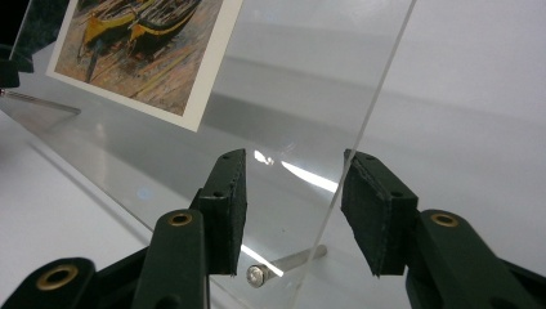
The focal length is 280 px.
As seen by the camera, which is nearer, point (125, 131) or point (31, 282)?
point (31, 282)

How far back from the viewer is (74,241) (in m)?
0.198

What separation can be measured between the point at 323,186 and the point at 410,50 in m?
0.159

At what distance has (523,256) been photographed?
134 millimetres

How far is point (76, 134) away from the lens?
0.280 metres

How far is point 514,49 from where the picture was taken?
0.221m

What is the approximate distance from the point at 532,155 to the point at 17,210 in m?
0.372

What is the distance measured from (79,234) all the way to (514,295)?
23.9 centimetres

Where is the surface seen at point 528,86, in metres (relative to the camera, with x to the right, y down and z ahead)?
(0.180, -0.047, 0.195)

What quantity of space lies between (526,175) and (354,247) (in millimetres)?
106

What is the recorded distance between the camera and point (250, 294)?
14.9 centimetres

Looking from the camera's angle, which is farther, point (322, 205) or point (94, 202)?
point (94, 202)

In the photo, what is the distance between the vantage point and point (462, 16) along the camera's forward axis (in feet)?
0.866

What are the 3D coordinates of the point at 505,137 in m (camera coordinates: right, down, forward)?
(0.147, -0.011, 0.175)

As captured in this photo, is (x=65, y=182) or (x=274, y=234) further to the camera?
(x=65, y=182)

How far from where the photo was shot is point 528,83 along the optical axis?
19.7cm

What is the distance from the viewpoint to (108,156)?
24.9 centimetres
